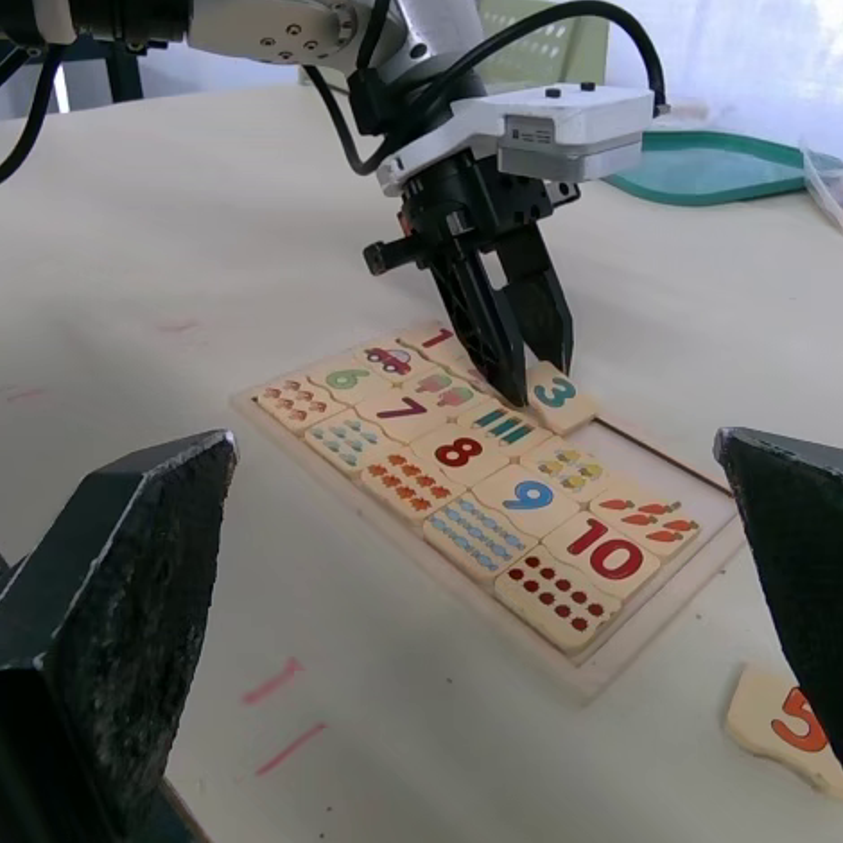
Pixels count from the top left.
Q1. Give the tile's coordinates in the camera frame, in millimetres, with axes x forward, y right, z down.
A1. (237, 43, 59)

